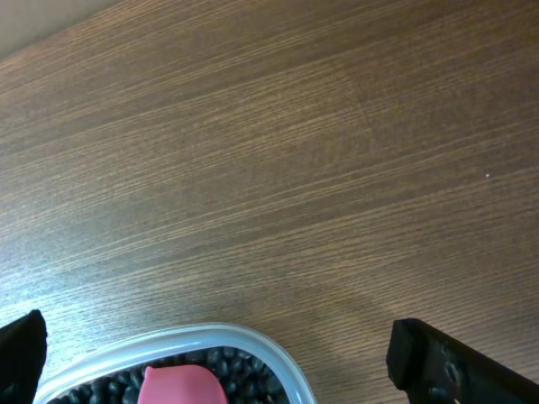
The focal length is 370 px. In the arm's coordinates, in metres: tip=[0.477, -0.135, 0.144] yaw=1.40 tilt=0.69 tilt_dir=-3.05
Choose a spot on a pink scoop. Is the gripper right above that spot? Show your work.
Pink scoop: at (177, 385)
Going straight down, the gripper lands at: (272, 307)
Gap right in the image ≈ -0.044 m
Gap up in the image ≈ -0.036 m
Image right, in the arm's axes = (cos(yaw), sin(yaw)) = (cos(1.40), sin(1.40)) = (0.170, 0.985)
Image up, in the arm's axes = (-sin(yaw), cos(yaw)) = (-0.985, 0.170)
Move = gap right × image right + gap up × image up = -0.044 × (0.170, 0.985) + (-0.036) × (-0.985, 0.170) = (0.028, -0.049) m
Target = tip + move = (0.477, -0.135) + (0.028, -0.049) = (0.505, -0.184) m
Length of the move = √(0.028² + (-0.049)²) = 0.056 m
Lined up (within 0.02 m)? 0.056 ≥ 0.02, so no
